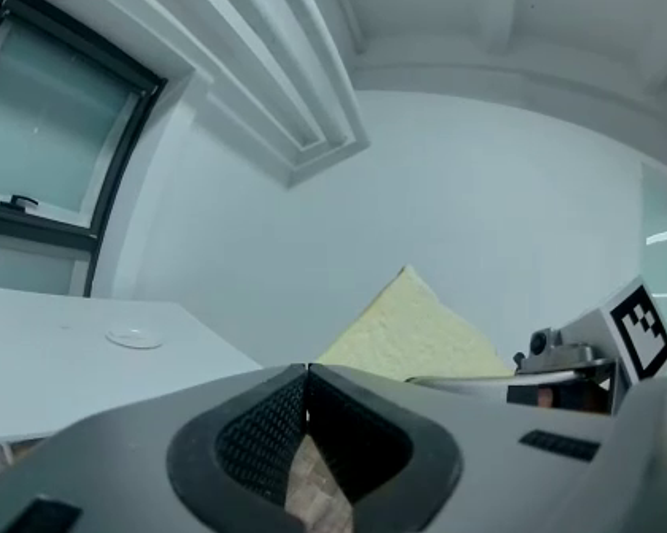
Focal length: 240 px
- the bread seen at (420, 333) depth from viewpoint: 150 millimetres.
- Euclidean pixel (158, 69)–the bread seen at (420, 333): 1384 millimetres.
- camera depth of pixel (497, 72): 1176 millimetres.
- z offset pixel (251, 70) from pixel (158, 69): 243 millimetres.
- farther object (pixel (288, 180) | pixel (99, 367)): Pixel (288, 180).
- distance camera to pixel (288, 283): 1485 millimetres.
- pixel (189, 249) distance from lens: 1078 millimetres.
